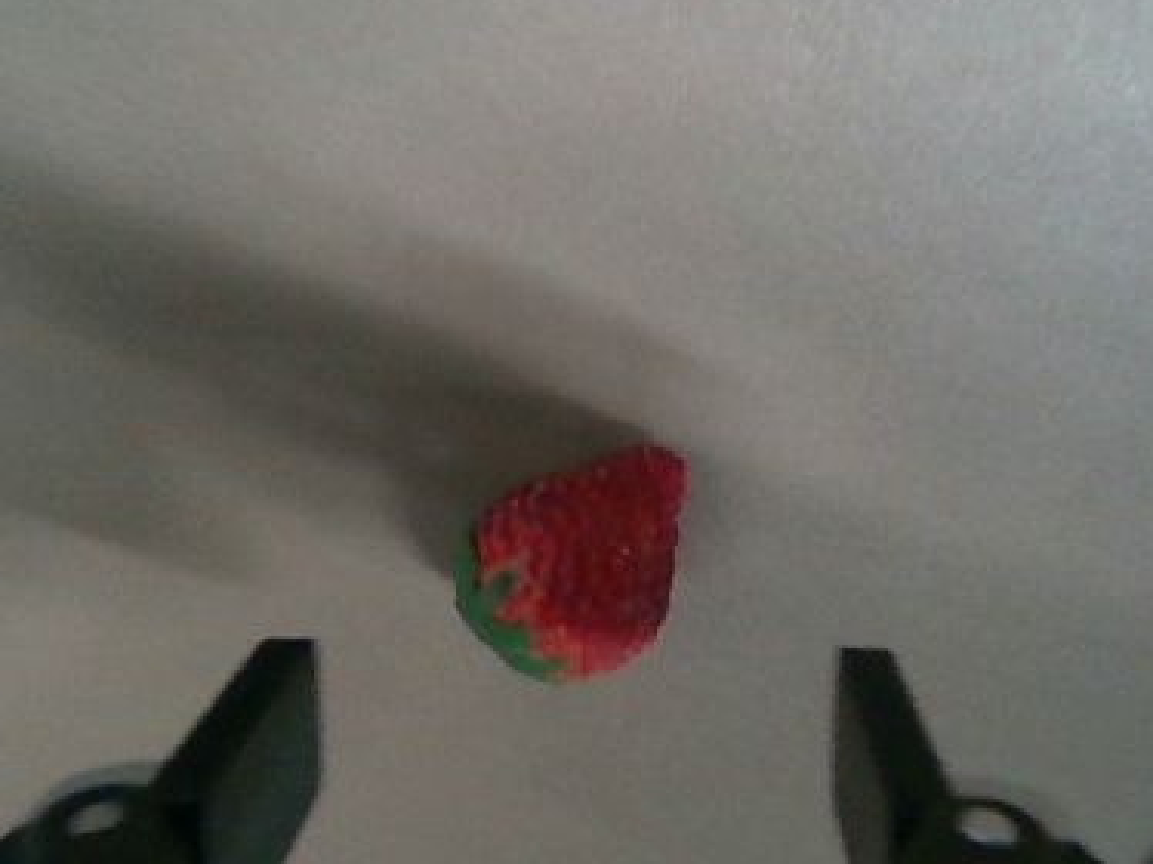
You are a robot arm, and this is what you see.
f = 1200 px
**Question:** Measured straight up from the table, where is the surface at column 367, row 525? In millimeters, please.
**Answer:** 0

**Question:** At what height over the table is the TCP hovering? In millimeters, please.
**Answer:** 35

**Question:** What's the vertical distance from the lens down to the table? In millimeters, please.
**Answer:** 170

